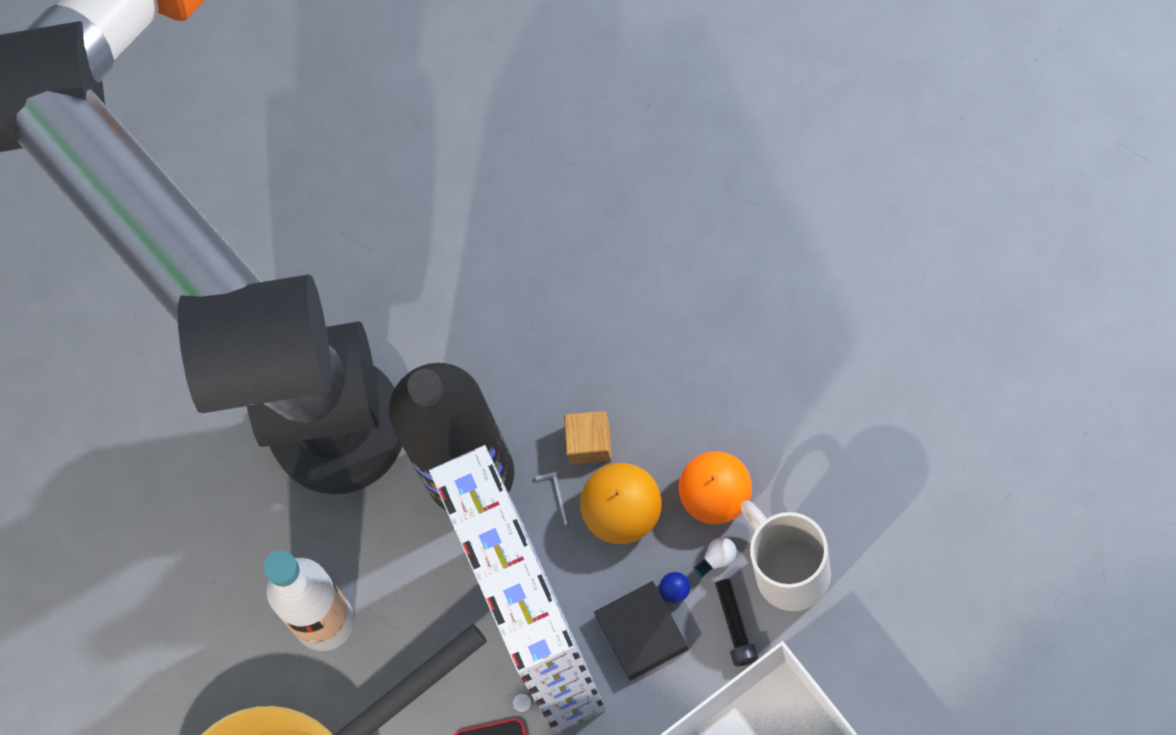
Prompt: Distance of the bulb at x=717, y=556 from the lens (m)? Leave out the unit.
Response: 3.30

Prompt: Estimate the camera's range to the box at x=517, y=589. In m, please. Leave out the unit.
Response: 3.03

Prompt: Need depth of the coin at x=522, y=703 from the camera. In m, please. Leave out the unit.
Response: 3.31

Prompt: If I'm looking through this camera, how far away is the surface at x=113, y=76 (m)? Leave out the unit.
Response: 3.53

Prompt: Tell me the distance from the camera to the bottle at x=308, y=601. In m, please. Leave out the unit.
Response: 3.19

